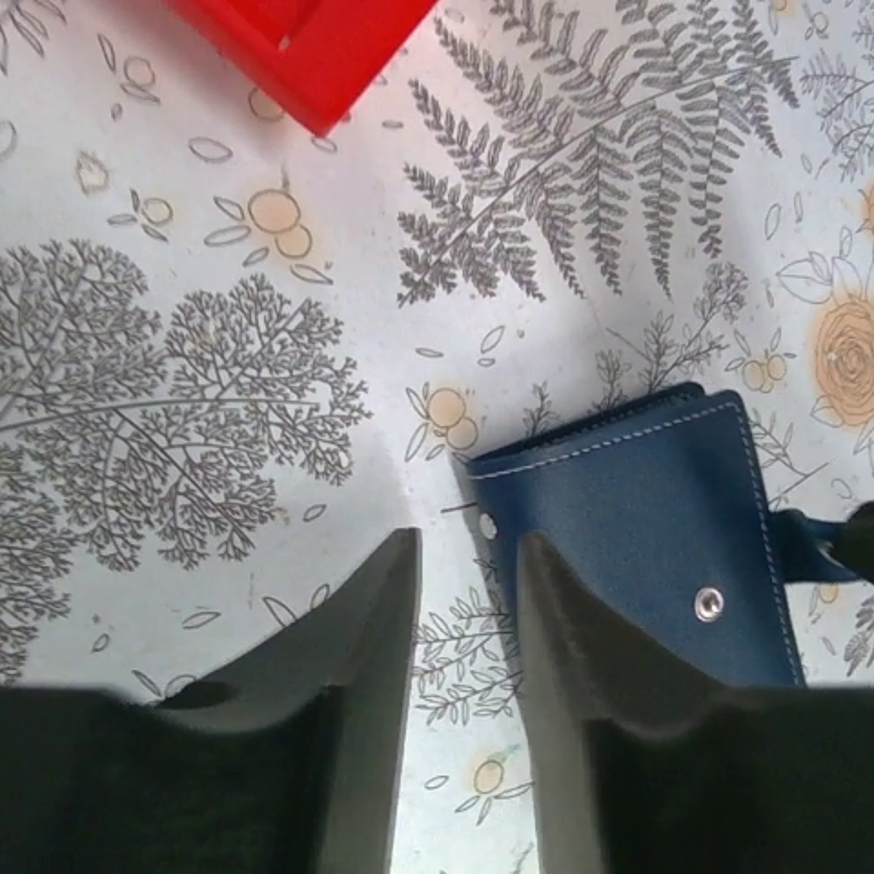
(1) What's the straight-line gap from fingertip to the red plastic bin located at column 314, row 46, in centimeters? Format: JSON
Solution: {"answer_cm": 9.5}
